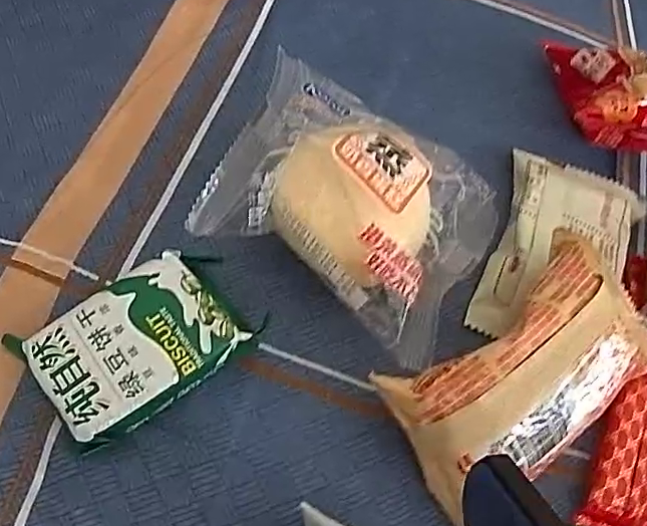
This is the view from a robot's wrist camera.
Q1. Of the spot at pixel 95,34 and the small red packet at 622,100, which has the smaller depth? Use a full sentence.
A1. Weighing the spot at pixel 95,34 against the small red packet at 622,100 for camera distance, the nearer is the small red packet at 622,100.

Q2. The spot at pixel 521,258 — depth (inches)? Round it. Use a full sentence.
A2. The spot at pixel 521,258 appears at a camera distance of 9 inches.

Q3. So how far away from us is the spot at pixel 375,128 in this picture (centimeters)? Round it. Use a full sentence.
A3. Measured from the camera, the spot at pixel 375,128 is 20 centimeters away.

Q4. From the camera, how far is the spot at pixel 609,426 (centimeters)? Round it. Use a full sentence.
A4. The spot at pixel 609,426 appears at a camera distance of 21 centimeters.

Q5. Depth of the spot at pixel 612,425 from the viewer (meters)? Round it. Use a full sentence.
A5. In this image, the depth of the spot at pixel 612,425 is roughly 0.21 meters.

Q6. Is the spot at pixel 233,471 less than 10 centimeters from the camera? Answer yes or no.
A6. No

